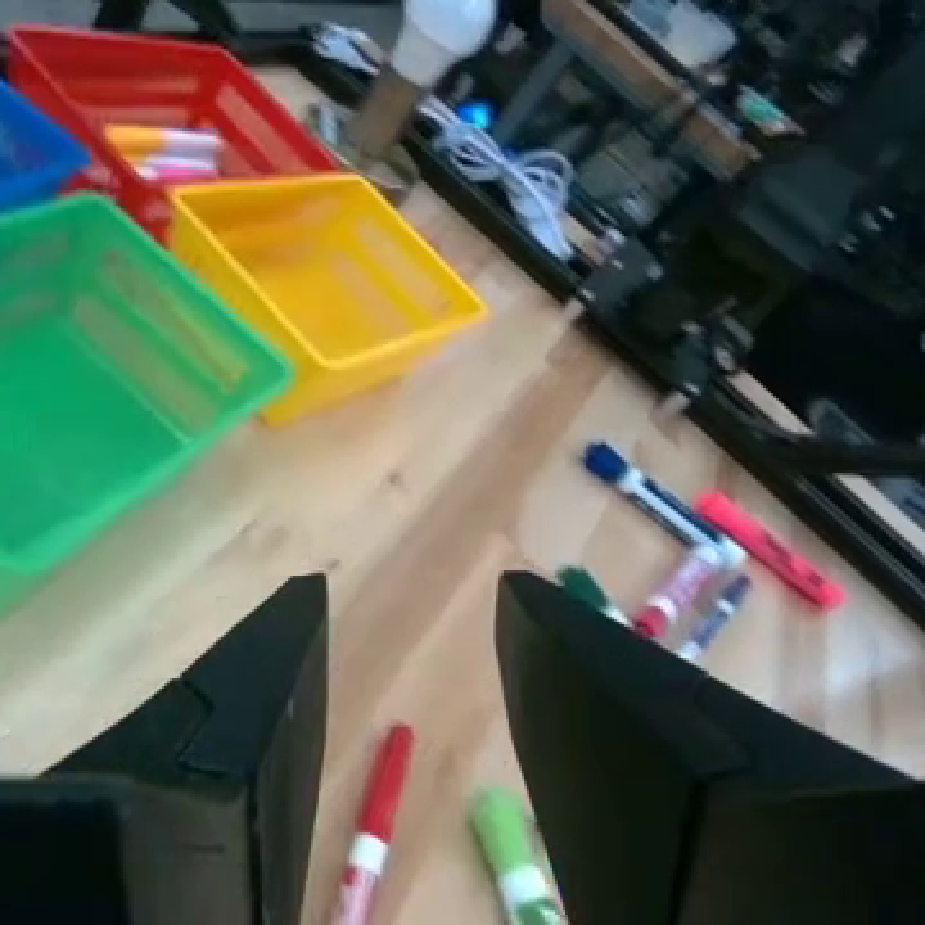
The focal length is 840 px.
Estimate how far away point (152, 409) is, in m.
0.355
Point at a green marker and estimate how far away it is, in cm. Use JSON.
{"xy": [497, 808], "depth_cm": 30.6}
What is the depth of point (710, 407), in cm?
65.0
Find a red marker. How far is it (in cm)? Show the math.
Location: (792, 569)
Edge pixels: (703, 499), (839, 605)
Size in pixels = √((839 - 703)² + (605 - 499)²) = 172 px
Actual size ≈ 12.0 cm
Distance from the camera = focal length × actual size / size in pixels = 840 × 12.0 / 172 = 58.6 cm
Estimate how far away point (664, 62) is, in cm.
181.9
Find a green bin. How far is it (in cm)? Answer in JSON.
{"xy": [11, 368], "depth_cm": 33.1}
